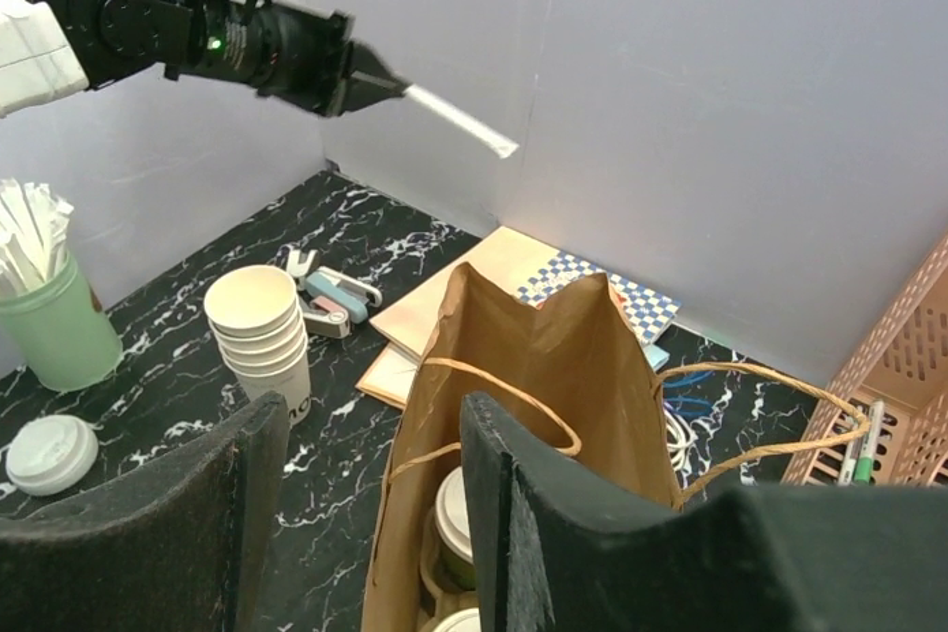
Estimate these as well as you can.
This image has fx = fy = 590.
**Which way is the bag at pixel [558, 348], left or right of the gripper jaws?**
Right

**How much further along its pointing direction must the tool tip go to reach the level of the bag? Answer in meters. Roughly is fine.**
0.16 m

